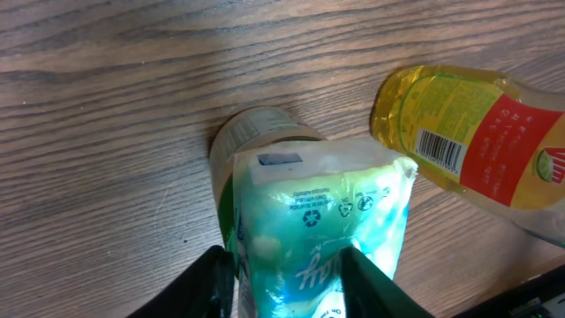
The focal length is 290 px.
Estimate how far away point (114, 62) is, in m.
0.141
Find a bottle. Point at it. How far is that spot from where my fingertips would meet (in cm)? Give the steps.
Where the fingertips would meet: pixel (280, 261), depth ~ 9.5 cm
Bottle: pixel (462, 117), depth ~ 13.8 cm
Ahead = object depth - fingertip depth = 13.8 - 9.5 = 4.3 cm
Right of the fingertips ~ 8.7 cm
Down from the fingertips ~ -5.4 cm
Distance = sqrt(ahead**2 + right**2 + down**2) = sqrt(4.3**2 + 8.7**2 + (-5.4)**2) = 11.1 cm
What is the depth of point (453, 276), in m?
0.313
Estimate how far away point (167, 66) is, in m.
0.149
